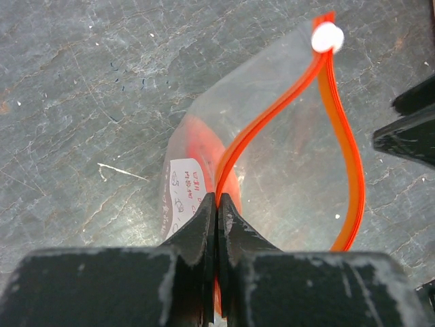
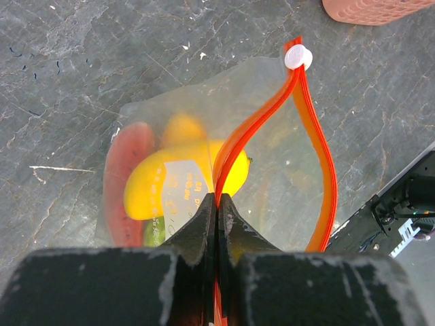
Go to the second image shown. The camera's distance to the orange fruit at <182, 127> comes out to 35.4 cm.
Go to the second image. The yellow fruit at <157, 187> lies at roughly 23.3 cm from the camera.
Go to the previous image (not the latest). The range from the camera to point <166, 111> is 35.6 cm.
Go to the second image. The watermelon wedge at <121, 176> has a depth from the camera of 32.7 cm.
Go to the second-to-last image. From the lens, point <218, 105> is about 36.5 cm away.
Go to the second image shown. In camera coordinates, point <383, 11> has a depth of 39.9 cm.
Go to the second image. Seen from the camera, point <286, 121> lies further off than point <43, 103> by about 10.9 cm.
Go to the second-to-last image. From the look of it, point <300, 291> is 3.0 cm from the camera.
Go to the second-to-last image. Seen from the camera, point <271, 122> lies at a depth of 37.7 cm.
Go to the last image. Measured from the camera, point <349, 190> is 45.5 cm away.
